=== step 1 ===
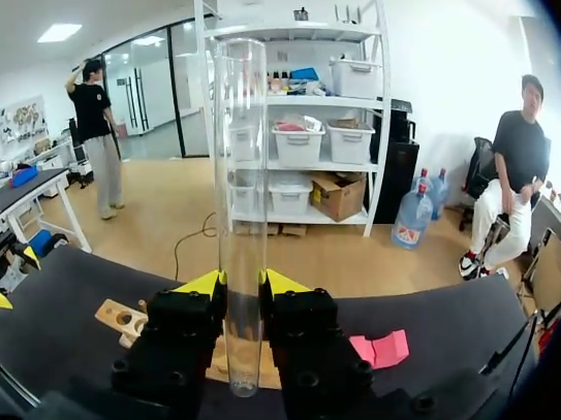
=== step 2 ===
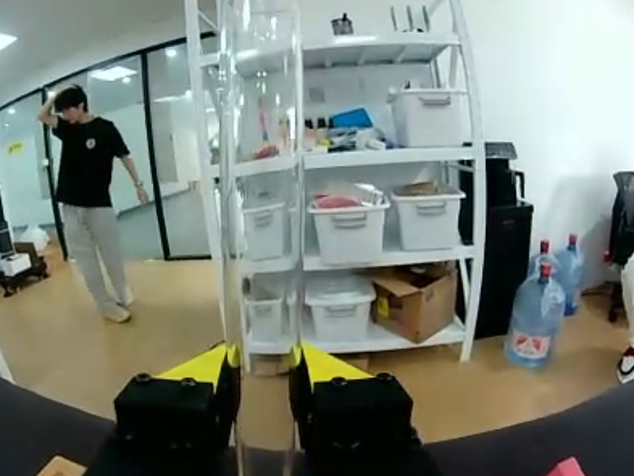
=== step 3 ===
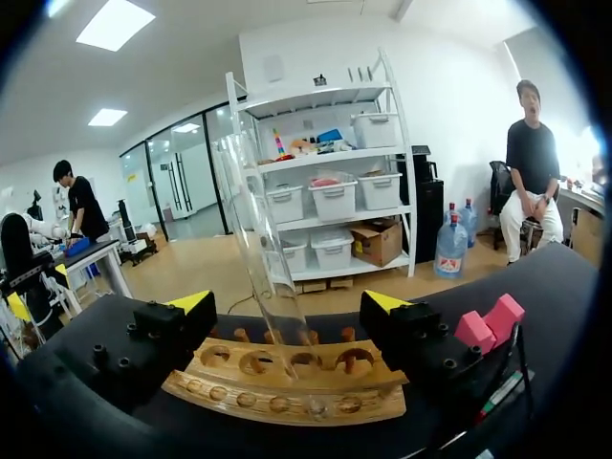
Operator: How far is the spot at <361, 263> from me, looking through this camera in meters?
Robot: Approx. 1.47 metres.
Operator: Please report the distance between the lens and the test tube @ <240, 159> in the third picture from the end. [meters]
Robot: Approx. 0.08 metres.
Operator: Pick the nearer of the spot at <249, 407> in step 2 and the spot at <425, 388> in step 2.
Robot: The spot at <249, 407> in step 2.
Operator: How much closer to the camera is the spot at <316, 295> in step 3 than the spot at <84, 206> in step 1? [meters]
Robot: 0.48 metres.
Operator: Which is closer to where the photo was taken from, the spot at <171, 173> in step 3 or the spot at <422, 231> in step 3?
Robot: The spot at <422, 231> in step 3.
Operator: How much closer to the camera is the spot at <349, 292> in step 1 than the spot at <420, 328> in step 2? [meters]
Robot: 0.21 metres.
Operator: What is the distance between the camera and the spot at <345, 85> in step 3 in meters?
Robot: Approx. 1.11 metres.
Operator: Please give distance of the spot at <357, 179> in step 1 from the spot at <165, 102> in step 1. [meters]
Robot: Approx. 3.27 metres.
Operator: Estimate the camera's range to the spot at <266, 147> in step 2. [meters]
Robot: Approx. 0.08 metres.
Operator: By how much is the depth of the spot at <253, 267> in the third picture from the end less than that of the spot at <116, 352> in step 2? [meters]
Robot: 1.62 metres.
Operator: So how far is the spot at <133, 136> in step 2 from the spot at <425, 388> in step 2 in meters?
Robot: Approx. 3.54 metres.
